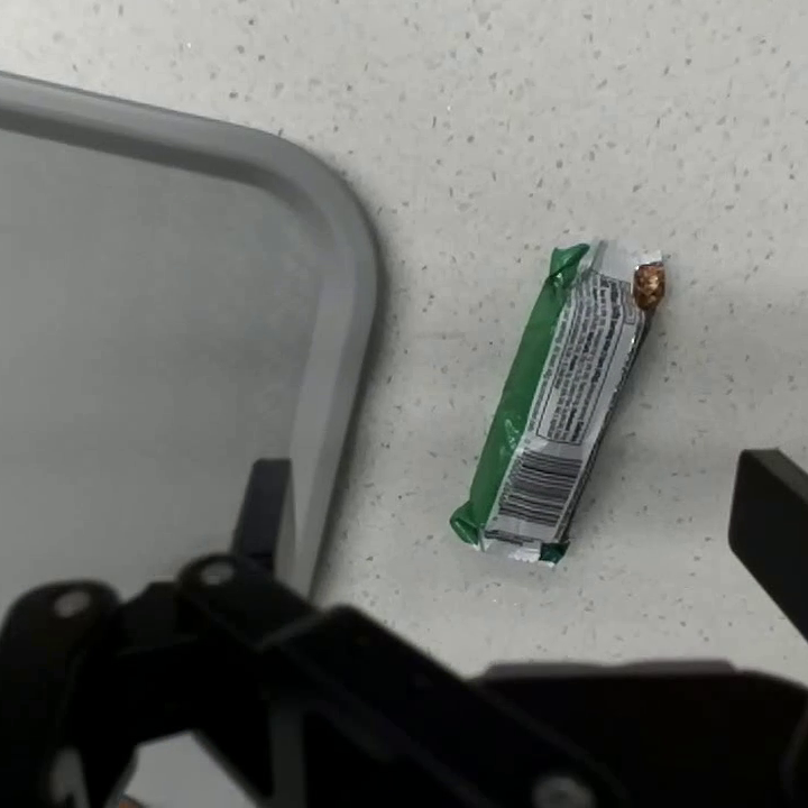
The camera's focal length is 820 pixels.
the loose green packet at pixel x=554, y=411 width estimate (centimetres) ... 4.1
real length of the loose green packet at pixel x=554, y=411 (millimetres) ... 132
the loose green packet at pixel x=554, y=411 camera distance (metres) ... 0.309
